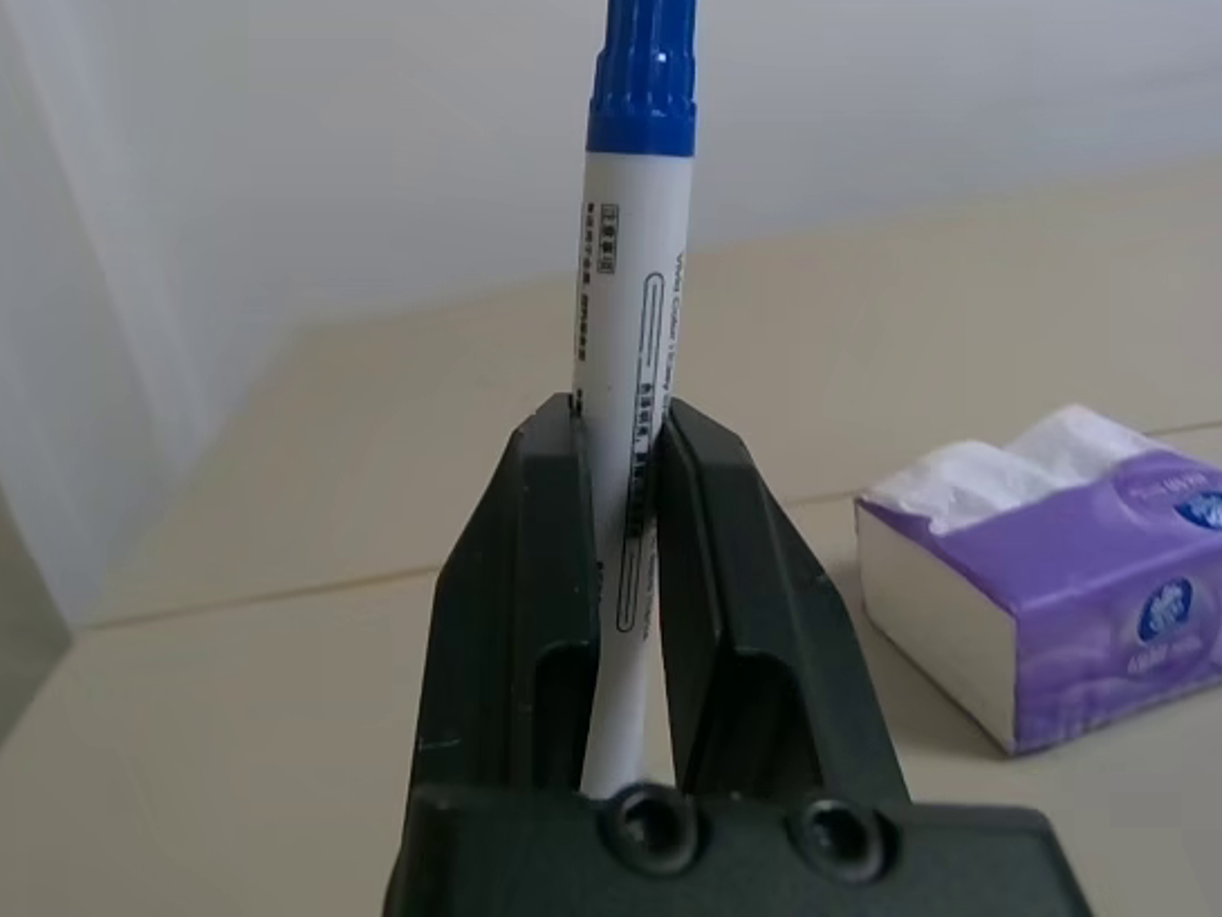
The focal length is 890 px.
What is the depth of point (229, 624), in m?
0.446
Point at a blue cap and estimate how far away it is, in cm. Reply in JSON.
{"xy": [642, 99], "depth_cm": 10.6}
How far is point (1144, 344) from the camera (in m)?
0.527
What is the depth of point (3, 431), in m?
0.985
